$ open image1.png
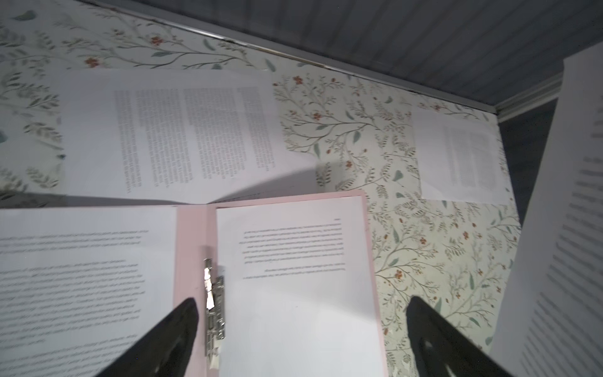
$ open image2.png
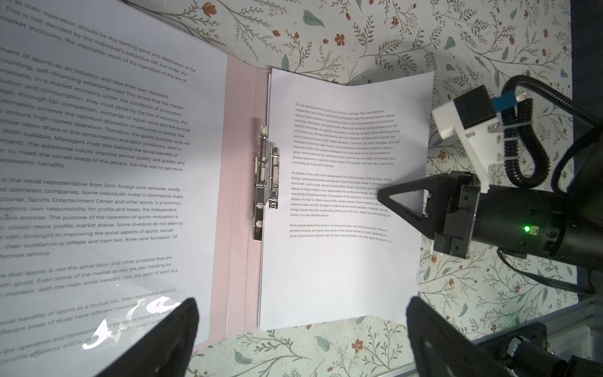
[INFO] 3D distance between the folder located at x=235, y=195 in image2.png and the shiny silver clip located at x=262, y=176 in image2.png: 39 mm.
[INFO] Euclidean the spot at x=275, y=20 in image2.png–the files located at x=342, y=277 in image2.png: 333 mm.
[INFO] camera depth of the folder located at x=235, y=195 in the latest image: 254 mm.
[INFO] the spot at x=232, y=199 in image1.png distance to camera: 328 mm.
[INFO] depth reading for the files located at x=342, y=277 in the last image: 299 mm.
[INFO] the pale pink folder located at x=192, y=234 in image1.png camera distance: 299 mm.
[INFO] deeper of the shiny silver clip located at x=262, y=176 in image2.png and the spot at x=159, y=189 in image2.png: The shiny silver clip located at x=262, y=176 in image2.png.
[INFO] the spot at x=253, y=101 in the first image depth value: 373 mm.
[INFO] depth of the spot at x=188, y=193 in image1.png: 309 mm.
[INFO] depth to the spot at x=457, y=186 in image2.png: 220 mm.
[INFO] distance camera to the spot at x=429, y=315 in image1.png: 80 mm.
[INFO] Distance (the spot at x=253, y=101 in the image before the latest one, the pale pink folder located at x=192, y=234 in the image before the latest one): 228 mm.
